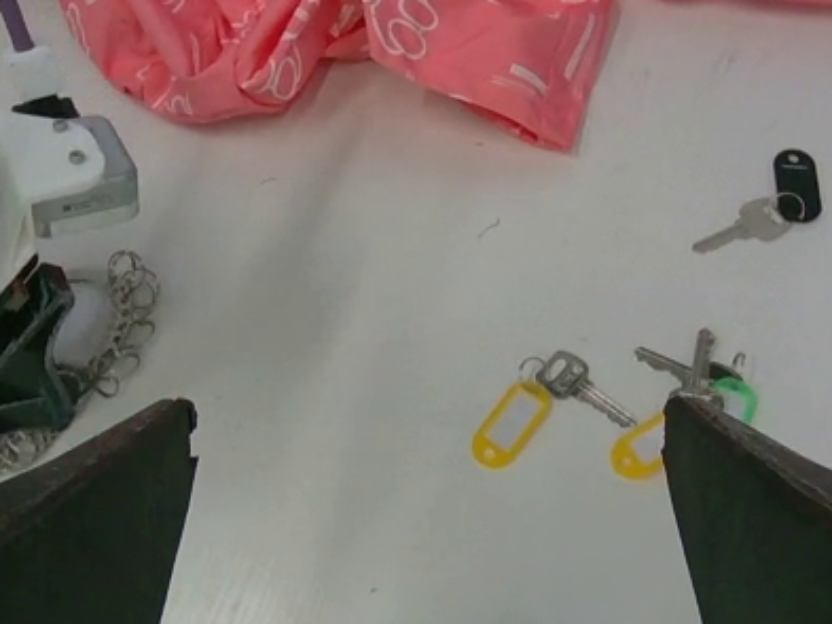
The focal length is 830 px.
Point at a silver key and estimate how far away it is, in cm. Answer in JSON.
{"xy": [761, 223], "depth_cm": 43.8}
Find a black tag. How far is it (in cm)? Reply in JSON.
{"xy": [792, 168], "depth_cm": 44.9}
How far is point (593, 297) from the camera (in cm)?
42.9
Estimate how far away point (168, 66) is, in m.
0.463
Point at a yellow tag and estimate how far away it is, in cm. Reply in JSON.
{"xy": [519, 413], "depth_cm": 40.5}
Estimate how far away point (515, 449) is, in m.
0.397
